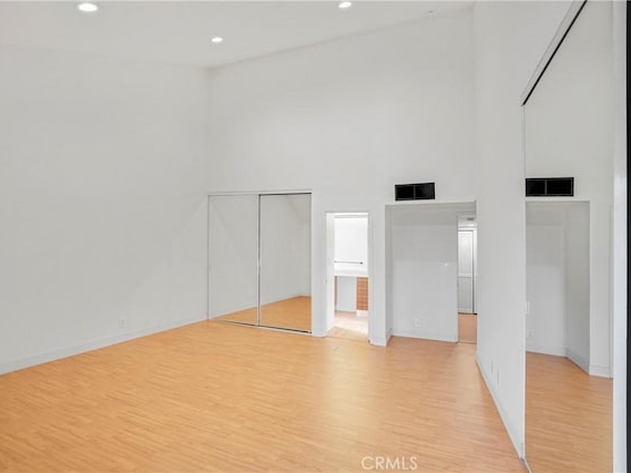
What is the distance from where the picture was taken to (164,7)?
15.1 feet

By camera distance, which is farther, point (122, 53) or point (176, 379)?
point (122, 53)

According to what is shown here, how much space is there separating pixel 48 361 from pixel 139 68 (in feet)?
14.8

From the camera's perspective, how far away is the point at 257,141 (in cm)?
700

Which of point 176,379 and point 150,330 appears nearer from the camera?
point 176,379

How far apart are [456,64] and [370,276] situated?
324 centimetres

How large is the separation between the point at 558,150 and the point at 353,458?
248cm

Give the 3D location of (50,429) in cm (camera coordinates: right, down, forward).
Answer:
(-227, 165, 330)

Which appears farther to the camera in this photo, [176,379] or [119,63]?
[119,63]

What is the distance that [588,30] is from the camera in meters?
1.72

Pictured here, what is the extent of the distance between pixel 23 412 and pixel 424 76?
6.25 metres

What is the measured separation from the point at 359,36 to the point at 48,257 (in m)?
5.53

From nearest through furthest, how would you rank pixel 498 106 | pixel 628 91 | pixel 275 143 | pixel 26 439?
pixel 628 91 < pixel 26 439 < pixel 498 106 < pixel 275 143

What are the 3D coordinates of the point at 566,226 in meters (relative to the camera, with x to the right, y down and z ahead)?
(1.23, -0.05, 1.96)

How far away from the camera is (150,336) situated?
6381mm

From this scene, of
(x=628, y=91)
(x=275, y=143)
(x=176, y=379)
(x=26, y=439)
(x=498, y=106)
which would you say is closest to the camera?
(x=628, y=91)

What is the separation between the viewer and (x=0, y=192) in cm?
455

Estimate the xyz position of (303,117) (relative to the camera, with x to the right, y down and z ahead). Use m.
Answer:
(-0.21, -2.00, 6.61)

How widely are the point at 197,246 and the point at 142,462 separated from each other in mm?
4858

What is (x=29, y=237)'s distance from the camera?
4.83 meters

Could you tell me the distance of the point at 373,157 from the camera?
19.9ft

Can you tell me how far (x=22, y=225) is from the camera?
4.75m

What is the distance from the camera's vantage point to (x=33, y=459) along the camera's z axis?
287cm
